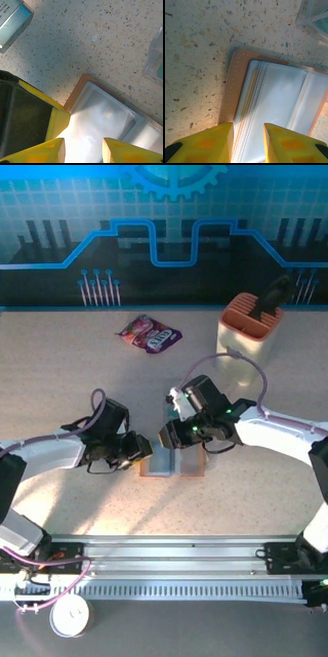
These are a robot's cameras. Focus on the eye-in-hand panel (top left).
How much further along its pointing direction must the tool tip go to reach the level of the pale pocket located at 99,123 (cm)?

5 centimeters

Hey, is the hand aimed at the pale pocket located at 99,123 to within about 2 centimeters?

Nope

